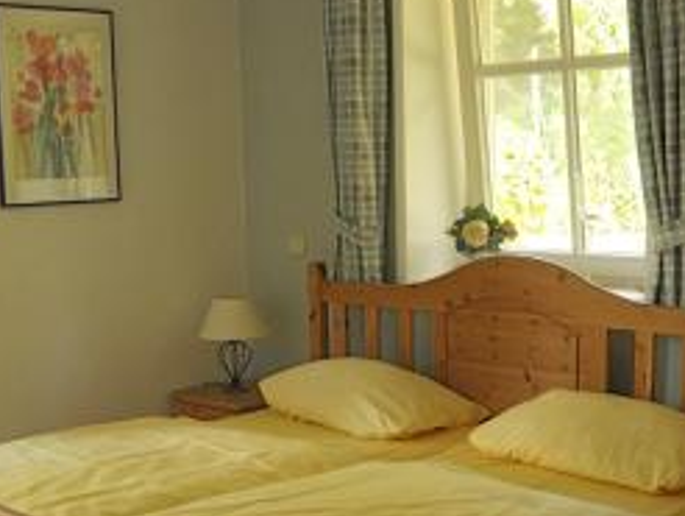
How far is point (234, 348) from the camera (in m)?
4.637
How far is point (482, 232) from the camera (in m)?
4.246
